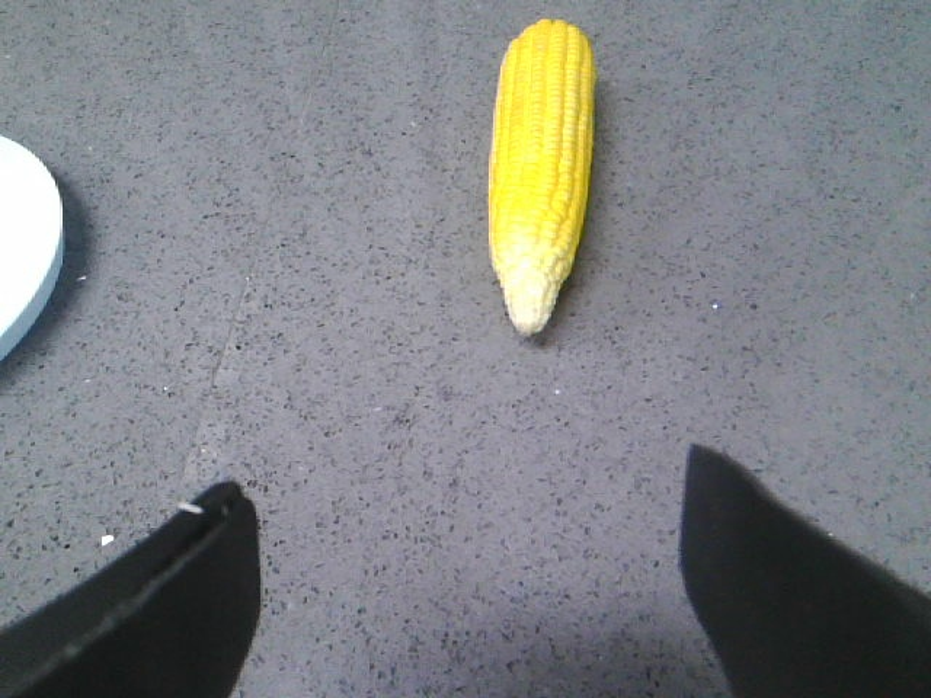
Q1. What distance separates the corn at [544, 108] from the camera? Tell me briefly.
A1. Around 34.0 cm.

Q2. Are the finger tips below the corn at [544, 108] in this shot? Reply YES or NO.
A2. YES.

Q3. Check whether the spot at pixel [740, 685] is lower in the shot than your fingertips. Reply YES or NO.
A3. YES.

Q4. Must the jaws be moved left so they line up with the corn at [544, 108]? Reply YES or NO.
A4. NO

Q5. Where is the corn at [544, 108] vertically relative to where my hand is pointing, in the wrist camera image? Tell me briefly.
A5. 5.1 cm up in the tool frame.

